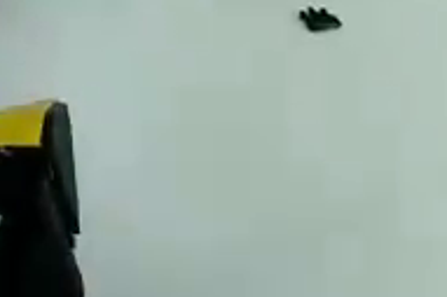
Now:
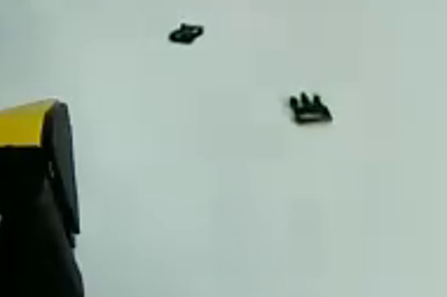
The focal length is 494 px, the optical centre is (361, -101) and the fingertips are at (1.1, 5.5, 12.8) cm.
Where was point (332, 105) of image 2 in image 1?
[338, 15]
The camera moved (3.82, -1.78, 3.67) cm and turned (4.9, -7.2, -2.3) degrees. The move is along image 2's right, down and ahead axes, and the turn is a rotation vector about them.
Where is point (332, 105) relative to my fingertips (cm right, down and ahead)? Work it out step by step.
Match in image 1: (338, 15)
Lens distortion: significant, but it mostly cancels in the depth
With the camera's turn undone = (338, 15) rotated by (-4.9, 7.2, 2.3) degrees = (395, 61)
Shift in x = 395 - 332 = 63 px
Pixels from centre = 395 - 361 = 34 px
Depth = (focal length × move right - pixels from centre × move ahead) / shift = (494 × 3.82 - 34 × 3.67) / 63 = (1887.08 - 124.78) / 63 = 1762.3 / 63 = 28.0 cm
Right of the camera ≈ -1.7 cm
Down from the camera ≈ 12.4 cm
Offset = (right, down, depth) - fingertips = (-1.7, 12.4, 28.0) - (1.1, 5.5, 12.8) = (-2.8, 6.9, 15.2) cm
Would closing now pinch that exact spot? no
